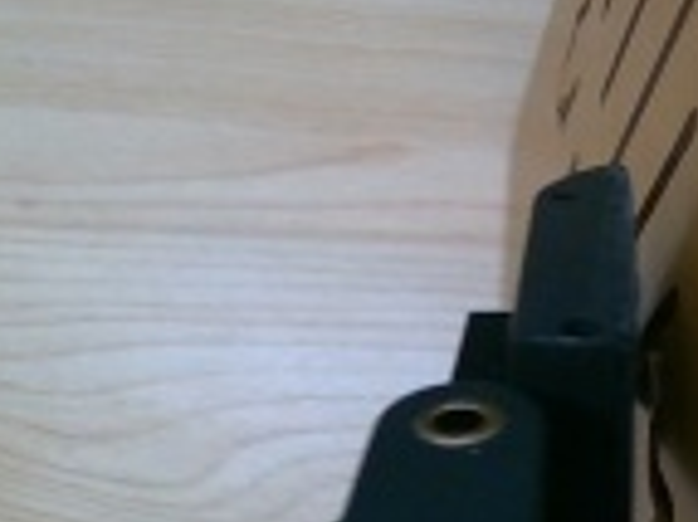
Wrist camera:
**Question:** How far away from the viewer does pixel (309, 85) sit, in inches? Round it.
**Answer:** 10 in.

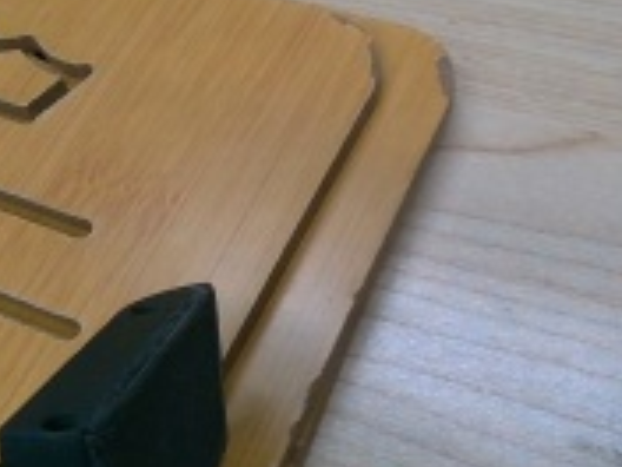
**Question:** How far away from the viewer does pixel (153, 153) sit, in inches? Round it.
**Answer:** 5 in.

